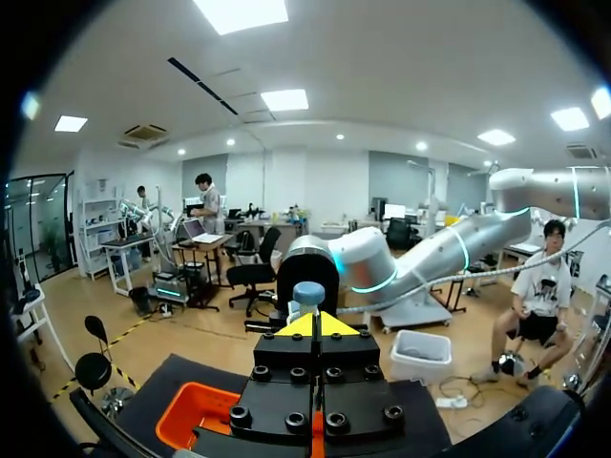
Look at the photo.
[request] Give me the range from the camera to pixel 452,174.
a. 223 cm b. 461 cm
[reply] b. 461 cm
[request] Give me the range from the camera to pixel 429,219.
a. 189 cm b. 130 cm
[reply] a. 189 cm
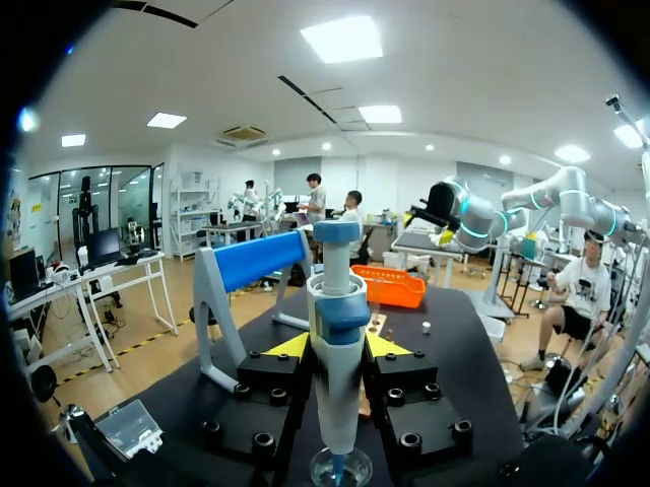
[request] Give me the range from the camera to pixel 164,160.
a. 697 cm b. 343 cm
[reply] b. 343 cm
[request] Give me the range from the camera to pixel 390,250.
a. 425 cm b. 794 cm c. 227 cm d. 122 cm
[reply] a. 425 cm
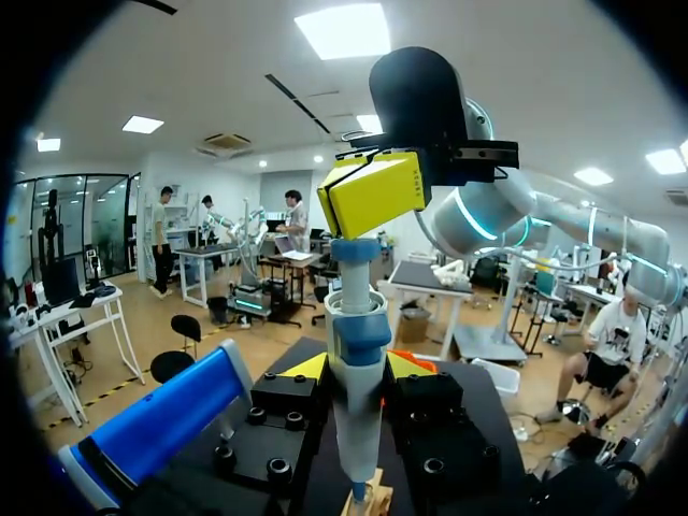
[request] Give me the range from the camera to pixel 483,108.
a. 171 cm b. 294 cm c. 504 cm d. 866 cm
[reply] a. 171 cm
[request] Give me the range from the camera to pixel 520,348.
a. 191 cm b. 100 cm c. 53 cm
[reply] a. 191 cm
